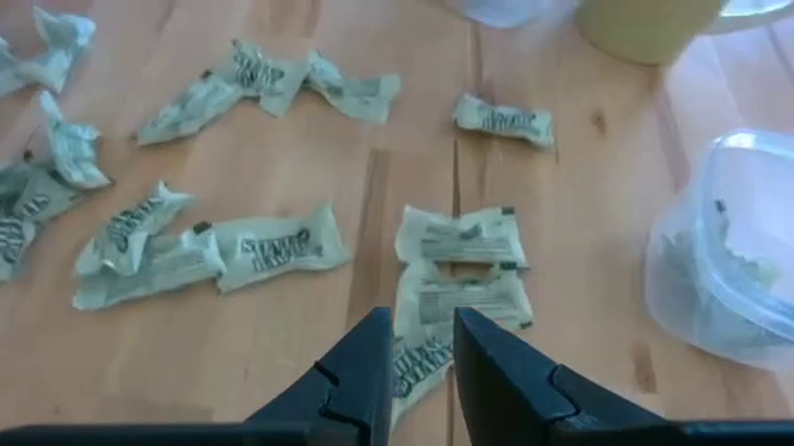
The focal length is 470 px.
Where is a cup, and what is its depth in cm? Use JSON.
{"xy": [642, 30], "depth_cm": 27.6}
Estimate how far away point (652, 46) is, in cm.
28.0
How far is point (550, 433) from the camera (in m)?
0.062
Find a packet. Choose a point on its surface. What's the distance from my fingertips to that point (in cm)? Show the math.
Where the fingertips would meet: pixel (434, 331), depth ≈ 10.9 cm
Packet: pixel (507, 121), depth ≈ 24.4 cm
Forward = object depth − fingertip depth = 24.4 − 10.9 = 13.5 cm
Right of the fingertips ≈ 5.2 cm
Down from the fingertips ≈ -8.8 cm
Distance = √(forward² + right² + down²) = √(13.5² + 5.2² + (-8.8)²) = 16.9 cm
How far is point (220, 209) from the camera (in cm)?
21.2
